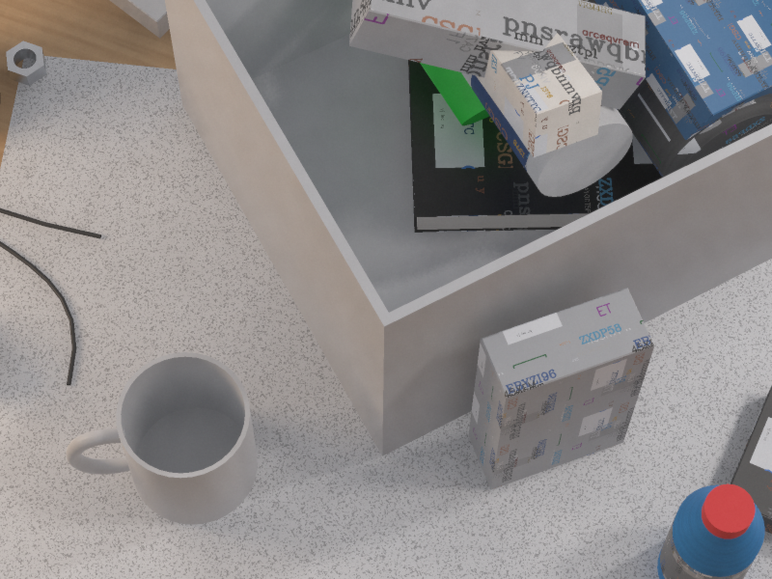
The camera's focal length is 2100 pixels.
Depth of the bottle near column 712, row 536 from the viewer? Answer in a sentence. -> The distance from the camera to the bottle near column 712, row 536 is 1.25 m.
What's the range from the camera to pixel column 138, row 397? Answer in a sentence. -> Seen from the camera, pixel column 138, row 397 lies at a depth of 1.33 m.
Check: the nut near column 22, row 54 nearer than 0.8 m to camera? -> no
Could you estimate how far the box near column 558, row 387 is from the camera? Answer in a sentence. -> The box near column 558, row 387 is at a depth of 1.24 m.
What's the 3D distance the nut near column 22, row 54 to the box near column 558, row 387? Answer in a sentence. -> The 3D distance between the nut near column 22, row 54 and the box near column 558, row 387 comes to 0.50 m.
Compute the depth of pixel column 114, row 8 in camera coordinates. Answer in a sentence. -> Pixel column 114, row 8 appears at a camera distance of 1.53 m.
